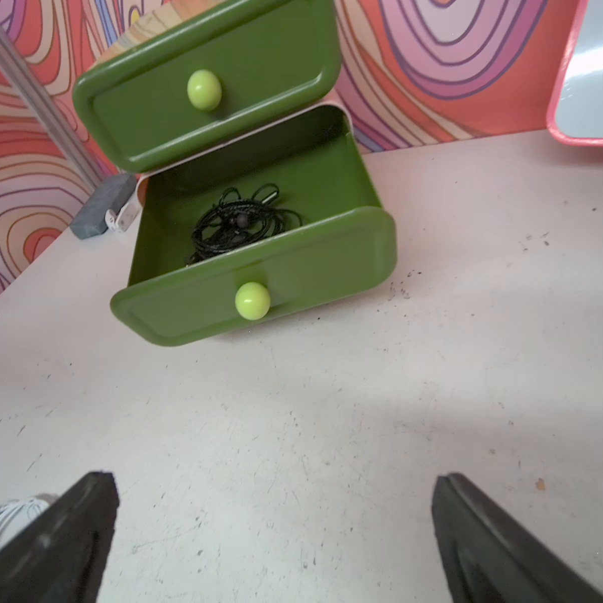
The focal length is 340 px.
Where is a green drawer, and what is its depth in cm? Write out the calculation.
Position in the image: (268, 44)
Endpoints: (91, 132), (335, 22)
Apparent size = √((335 − 91)² + (132 − 22)²) = 268 px
Actual size ≈ 20.4 cm
Depth = focal length × actual size / apparent size = 340 × 20.4 / 268 = 25.9 cm
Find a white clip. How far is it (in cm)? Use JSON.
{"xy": [117, 220], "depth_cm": 60.9}
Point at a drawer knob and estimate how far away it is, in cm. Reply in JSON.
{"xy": [251, 296], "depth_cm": 23.2}
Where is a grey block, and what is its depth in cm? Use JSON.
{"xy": [117, 187], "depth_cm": 69.2}
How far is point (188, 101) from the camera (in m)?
0.266
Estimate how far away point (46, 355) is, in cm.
45.2
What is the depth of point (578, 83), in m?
0.278
